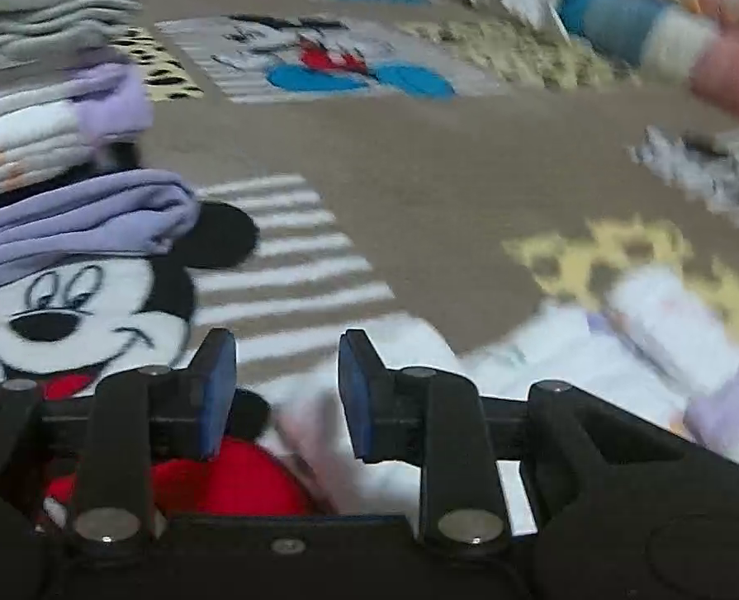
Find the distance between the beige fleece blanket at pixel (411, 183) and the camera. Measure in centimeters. 38.9 cm or so.
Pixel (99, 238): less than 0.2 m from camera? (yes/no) No
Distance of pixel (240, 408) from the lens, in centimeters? Pixel (240, 408) sits about 21.6 cm away.
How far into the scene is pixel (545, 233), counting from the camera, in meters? It's roughly 0.359 m from the lens.
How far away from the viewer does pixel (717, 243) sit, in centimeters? About 38.3 cm.
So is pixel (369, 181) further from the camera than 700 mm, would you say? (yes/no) No
